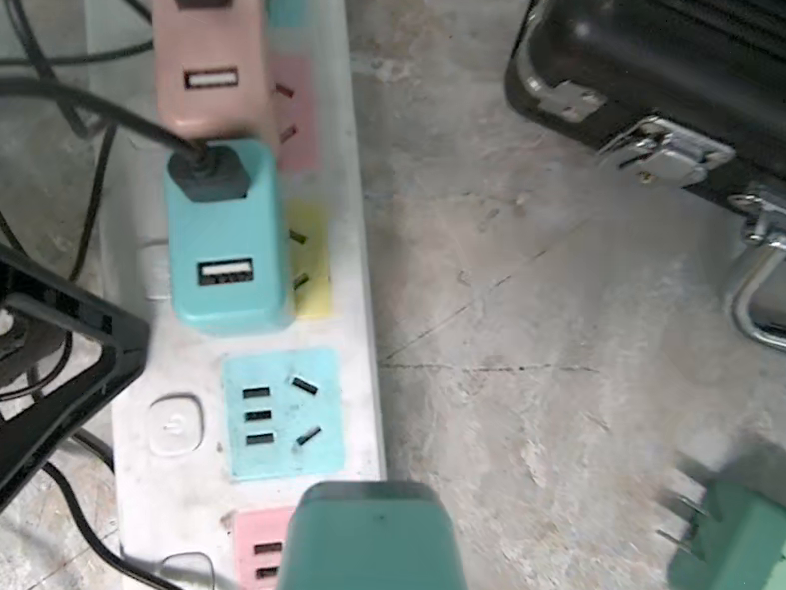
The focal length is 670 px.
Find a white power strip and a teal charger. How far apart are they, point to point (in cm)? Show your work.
White power strip: at (180, 496), depth ≈ 19.0 cm
Teal charger: at (227, 234), depth ≈ 15.0 cm
Offset in the image plane ≈ 6.9 cm
Depth offset = 19.0 - 15.0 = 4.0 cm
Distance = sqrt(offset in the image plane^2 + depth offset^2) = sqrt(6.9^2 + 4.0^2) = 8.0 cm
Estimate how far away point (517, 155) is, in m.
0.239
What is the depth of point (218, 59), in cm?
15.3
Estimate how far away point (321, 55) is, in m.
0.203
